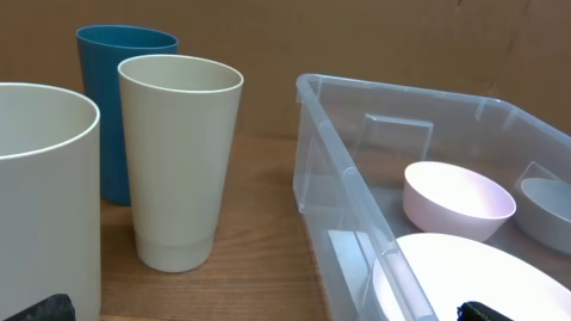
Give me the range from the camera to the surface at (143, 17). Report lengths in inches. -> 20.9 in
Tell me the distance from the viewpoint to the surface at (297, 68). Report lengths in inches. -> 22.8 in
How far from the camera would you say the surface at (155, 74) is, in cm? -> 31.0 cm
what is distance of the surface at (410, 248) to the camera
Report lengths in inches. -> 14.1 in
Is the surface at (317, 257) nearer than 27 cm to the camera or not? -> No
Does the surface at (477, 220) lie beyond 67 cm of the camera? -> No
